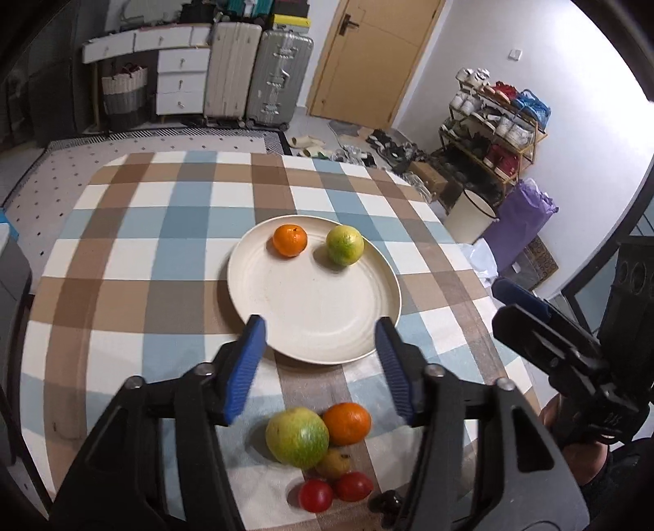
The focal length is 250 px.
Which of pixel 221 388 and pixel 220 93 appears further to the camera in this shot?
pixel 220 93

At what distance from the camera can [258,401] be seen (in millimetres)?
220

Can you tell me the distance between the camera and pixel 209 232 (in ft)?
1.14

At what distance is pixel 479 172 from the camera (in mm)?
1574

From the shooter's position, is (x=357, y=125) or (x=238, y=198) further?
(x=357, y=125)

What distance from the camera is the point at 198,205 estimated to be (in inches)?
14.88

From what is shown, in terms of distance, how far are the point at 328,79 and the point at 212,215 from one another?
2.80 metres

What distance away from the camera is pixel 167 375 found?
204 millimetres

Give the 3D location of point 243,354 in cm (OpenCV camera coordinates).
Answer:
(-2.9, 3.7, 8.7)

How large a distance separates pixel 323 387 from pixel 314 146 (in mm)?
1881

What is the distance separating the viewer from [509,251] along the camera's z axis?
1308 mm

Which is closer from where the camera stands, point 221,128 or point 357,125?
point 221,128

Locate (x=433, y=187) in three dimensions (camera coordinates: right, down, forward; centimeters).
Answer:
(82.7, -50.2, 167.2)

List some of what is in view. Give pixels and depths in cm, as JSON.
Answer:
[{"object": "larger citrus fruit", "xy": [344, 245], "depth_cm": 34.0}, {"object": "desk", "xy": [123, 262], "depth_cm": 26.7}, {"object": "door", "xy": [376, 61], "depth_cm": 225.0}, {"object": "plate", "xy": [315, 323], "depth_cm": 30.1}, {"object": "tangerine", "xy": [289, 240], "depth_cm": 33.5}]

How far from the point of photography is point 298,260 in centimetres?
35.5

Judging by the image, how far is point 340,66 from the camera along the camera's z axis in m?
2.26

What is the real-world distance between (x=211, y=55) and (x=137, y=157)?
161.7cm

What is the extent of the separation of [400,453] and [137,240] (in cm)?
44.5
